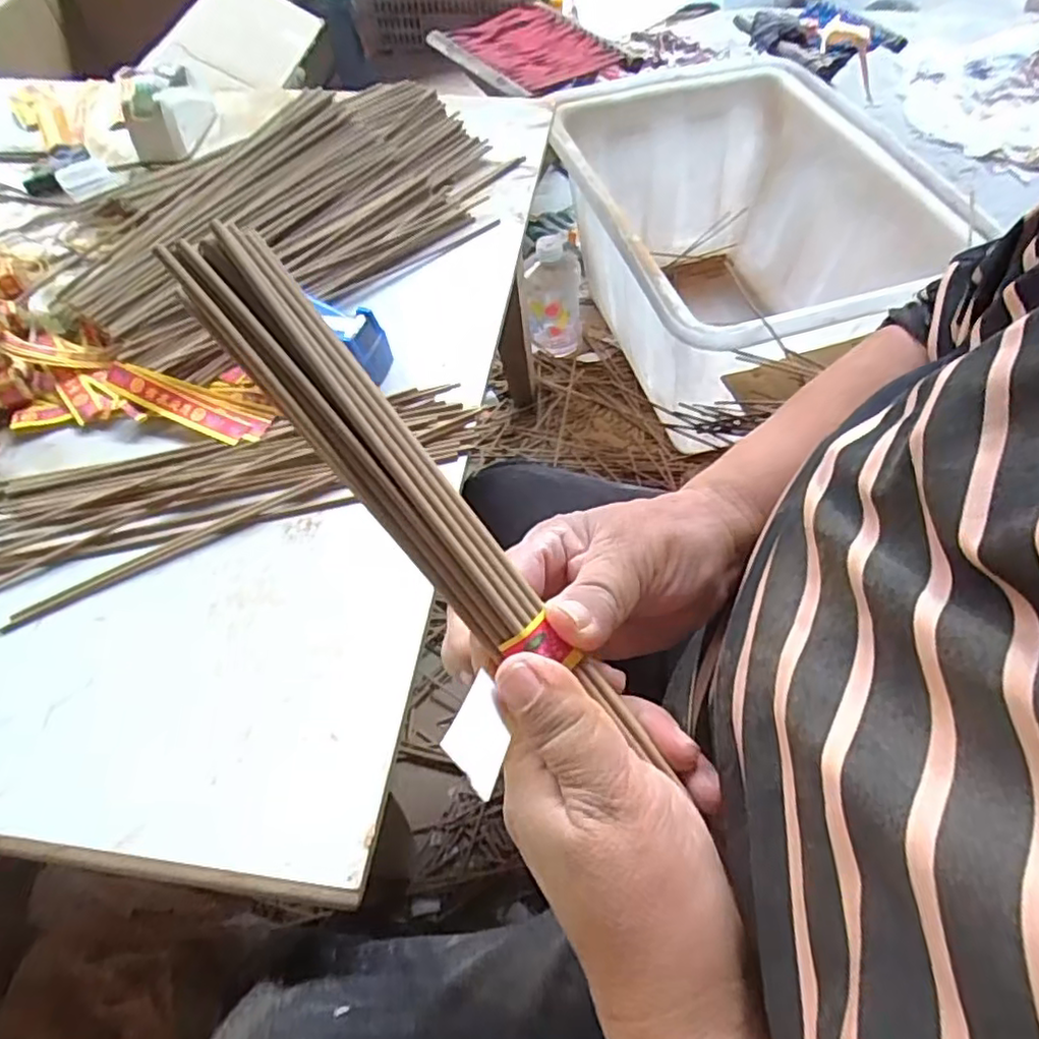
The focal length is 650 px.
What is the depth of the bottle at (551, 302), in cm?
108.4
